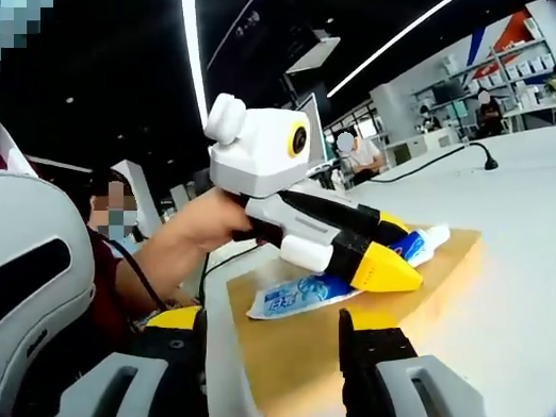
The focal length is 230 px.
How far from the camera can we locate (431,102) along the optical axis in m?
4.108

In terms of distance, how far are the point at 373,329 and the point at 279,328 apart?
0.133 m

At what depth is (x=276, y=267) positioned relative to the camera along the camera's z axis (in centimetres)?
36.6

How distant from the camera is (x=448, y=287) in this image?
5.25 inches

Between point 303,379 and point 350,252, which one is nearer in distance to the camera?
point 303,379

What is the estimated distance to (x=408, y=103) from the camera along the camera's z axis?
15.279 ft

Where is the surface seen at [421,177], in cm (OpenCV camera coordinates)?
(42.2, -9.3, 56.4)

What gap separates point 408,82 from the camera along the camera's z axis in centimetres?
447.6

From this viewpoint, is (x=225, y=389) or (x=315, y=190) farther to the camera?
(x=315, y=190)

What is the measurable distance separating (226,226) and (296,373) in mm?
152

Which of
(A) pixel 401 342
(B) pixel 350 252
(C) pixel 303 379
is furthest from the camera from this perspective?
(B) pixel 350 252

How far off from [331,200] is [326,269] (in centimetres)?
6.6

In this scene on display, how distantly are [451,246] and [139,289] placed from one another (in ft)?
1.213

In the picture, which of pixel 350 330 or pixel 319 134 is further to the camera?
pixel 319 134

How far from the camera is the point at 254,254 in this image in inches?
19.59

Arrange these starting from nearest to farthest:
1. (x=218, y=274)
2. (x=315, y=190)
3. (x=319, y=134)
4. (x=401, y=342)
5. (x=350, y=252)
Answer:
1. (x=401, y=342)
2. (x=350, y=252)
3. (x=315, y=190)
4. (x=218, y=274)
5. (x=319, y=134)

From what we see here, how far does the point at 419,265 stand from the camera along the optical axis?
17.9 cm

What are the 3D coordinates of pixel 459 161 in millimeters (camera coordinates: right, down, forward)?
(573, -150, 530)

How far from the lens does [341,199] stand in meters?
0.210

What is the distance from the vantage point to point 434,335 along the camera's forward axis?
4.23 inches

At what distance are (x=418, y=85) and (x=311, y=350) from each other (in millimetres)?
6349

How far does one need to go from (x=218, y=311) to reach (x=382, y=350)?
26.5 cm

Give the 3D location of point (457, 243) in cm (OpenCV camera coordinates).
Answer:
(18.2, 3.4, 17.3)
